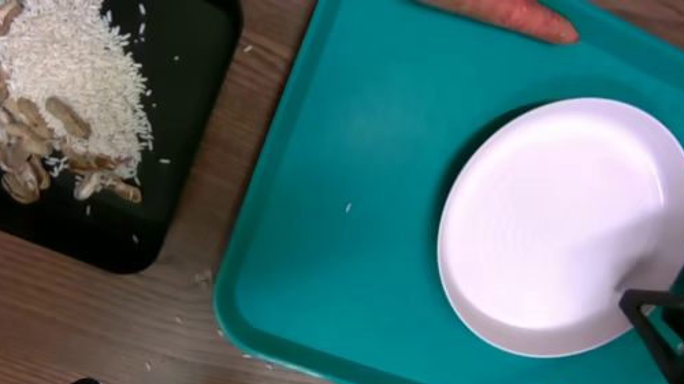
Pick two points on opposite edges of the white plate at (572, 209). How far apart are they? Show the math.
Actual span ≈ 19.1 cm
Edges: (468, 327), (663, 126)
Apparent span = √((663 - 468)² + (327 - 126)²) = 280 px
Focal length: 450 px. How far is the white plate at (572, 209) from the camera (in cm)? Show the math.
Depth = focal length × actual span / apparent span = 450 × 19.1 / 280 = 30.7 cm
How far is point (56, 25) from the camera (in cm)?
26.9
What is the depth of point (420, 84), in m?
0.294
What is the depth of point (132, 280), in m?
0.323
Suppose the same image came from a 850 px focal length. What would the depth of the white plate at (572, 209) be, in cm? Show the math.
Depth = focal length × actual span / apparent span = 850 × 19.1 / 280 = 58.0 cm
